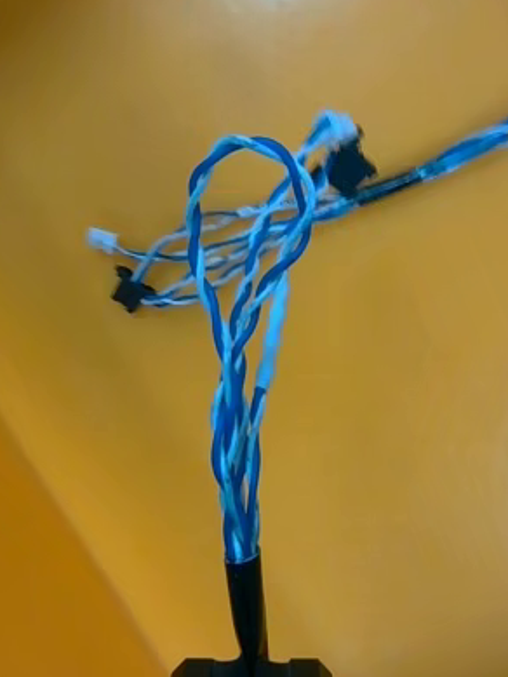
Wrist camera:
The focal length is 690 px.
depth from camera for the spot at x=87, y=514
Reply in plain English. Measured from the camera, the spot at x=87, y=514 is 22.3 cm away.
How far back from the lens is the spot at x=282, y=301? Reply in plain English. The spot at x=282, y=301 sits 20.4 cm from the camera.
depth of the spot at x=0, y=293
Reply in plain English. The spot at x=0, y=293 appears at a camera distance of 21.8 cm.
Estimate the true distance between the spot at x=413, y=474 and the spot at x=134, y=140. Reply in plain English. The distance of the spot at x=413, y=474 from the spot at x=134, y=140 is about 13.0 cm.
